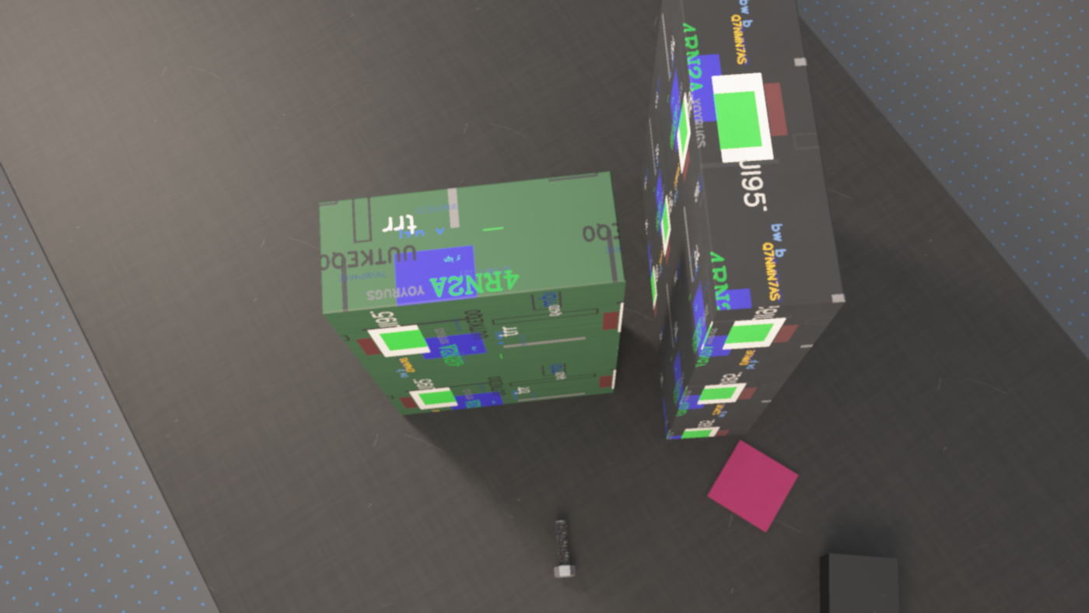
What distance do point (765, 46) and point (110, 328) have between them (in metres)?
0.538

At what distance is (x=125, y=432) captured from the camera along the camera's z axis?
1.424 m

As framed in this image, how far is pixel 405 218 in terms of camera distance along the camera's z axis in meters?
0.532

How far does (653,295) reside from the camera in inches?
29.67

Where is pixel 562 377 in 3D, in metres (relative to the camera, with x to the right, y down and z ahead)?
(0.012, 0.048, 0.686)

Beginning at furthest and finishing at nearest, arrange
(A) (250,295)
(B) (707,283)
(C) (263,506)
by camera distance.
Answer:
1. (A) (250,295)
2. (C) (263,506)
3. (B) (707,283)

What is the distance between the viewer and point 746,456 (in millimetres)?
720

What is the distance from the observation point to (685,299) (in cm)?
56.3

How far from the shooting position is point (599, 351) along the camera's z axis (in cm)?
63.4

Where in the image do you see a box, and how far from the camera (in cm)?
[478,290], 51.7 cm

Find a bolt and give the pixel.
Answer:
(563, 552)

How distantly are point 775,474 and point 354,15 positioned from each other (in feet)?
1.658

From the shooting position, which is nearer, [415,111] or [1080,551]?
[1080,551]

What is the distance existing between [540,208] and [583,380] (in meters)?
0.197

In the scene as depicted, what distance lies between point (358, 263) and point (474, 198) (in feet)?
0.227

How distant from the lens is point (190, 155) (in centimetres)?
81.6

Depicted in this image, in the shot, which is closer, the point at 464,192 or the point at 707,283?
the point at 707,283

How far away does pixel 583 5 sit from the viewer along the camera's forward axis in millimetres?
848

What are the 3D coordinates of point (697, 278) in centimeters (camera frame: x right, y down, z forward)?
(7.7, -1.4, 51.0)
